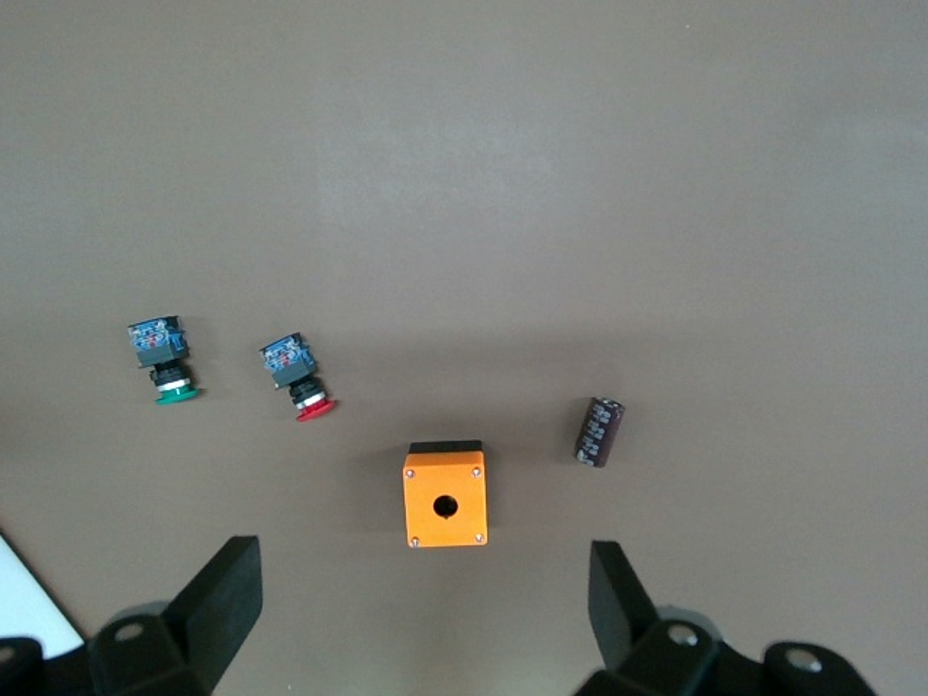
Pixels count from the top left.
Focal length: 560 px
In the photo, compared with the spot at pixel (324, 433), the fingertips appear lower.
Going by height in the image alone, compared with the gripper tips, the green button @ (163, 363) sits higher.
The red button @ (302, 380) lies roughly 384 millimeters from the fingertips.
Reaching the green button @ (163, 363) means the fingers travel 264 millimeters to the left, 7 millimeters up and 352 millimeters forward.
